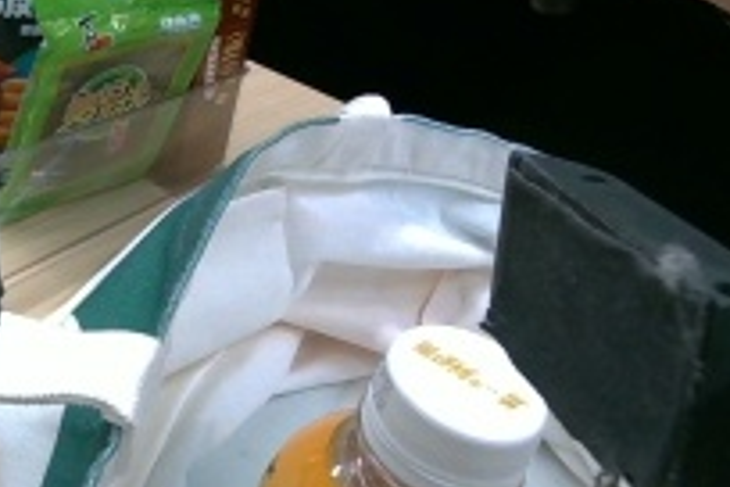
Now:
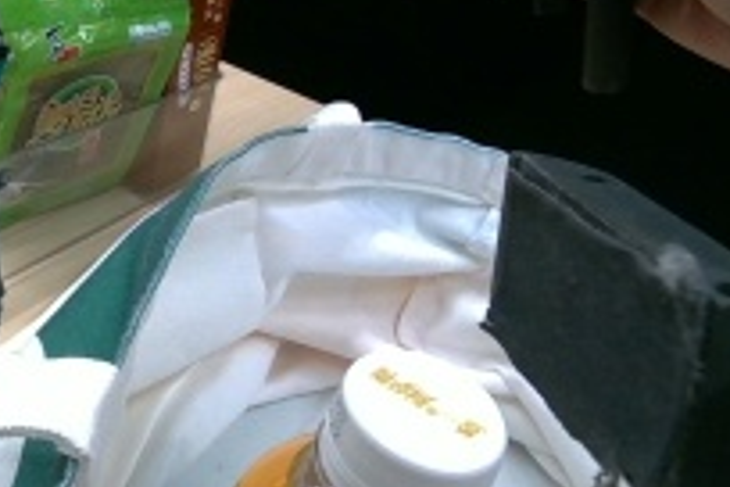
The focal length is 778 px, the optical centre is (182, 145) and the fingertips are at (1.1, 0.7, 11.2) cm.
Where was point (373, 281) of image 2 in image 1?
[399, 273]
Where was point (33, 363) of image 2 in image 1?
[73, 335]
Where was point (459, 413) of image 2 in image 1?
[501, 386]
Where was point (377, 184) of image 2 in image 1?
[403, 177]
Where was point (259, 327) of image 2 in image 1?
[283, 317]
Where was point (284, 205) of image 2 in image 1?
[313, 196]
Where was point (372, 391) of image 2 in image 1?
[417, 363]
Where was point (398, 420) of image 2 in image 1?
[443, 391]
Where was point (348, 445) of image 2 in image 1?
[393, 414]
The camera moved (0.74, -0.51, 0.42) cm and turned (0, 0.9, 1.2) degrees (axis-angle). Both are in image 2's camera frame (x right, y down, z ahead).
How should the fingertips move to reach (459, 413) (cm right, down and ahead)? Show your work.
In image 1: (501, 386)
Lens distortion: small
Without the rotation = (501, 386) rotated by (0, -0.9, -1.2) degrees = (492, 378)
Parallax in y = 378 − 413 = -35 px
Pixels from centre = 378 − 145 = 233 px
Depth = (focal length × move down − pixels from centre × move ahead) / parallax = (778 × (-0.51) − 233 × 0.42) / (-35) = (-396.78 − 97.86) / (-35) = -494.64 / (-35) = 14.1 cm
Right of the camera = (x − centre x) × depth / focal length = (459 − 182) × 14.1 / 778 = 5.0 cm
Down from the camera = (y − centre y) × depth / focal length = (413 − 145) × 14.1 / 778 = 4.9 cm
Offset = (right, down, depth) − fingertips = (5.0, 4.9, 14.1) − (1.1, 0.7, 11.2) = (3.9, 4.2, 2.9) cm
Would closing now pinch that exact spot? no
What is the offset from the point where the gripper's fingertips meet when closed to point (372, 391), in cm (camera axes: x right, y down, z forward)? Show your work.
In image 1: (417, 363)
Lens distortion: small
Without the rotation = (417, 363) rotated by (0, -0.9, -1.2) degrees = (408, 357)
Parallax in x = 408 − 372 = 36 px
Pixels from centre = 408 − 182 = 226 px
Depth = (focal length × move right − pixels from centre × move ahead) / parallax = (778 × 0.74 − 226 × 0.42) / 36 = (575.72 − 94.92) / 36 = 480.8 / 36 = 13.4 cm
Right of the camera = (x − centre x) × depth / focal length = (372 − 182) × 13.4 / 778 = 3.3 cm
Down from the camera = (y − centre y) × depth / focal length = (391 − 145) × 13.4 / 778 = 4.2 cm
Offset = (right, down, depth) − fingertips = (3.3, 4.2, 13.4) − (1.1, 0.7, 11.2) = (2.2, 3.5, 2.2) cm
Would closing now pinch that exact spot? no
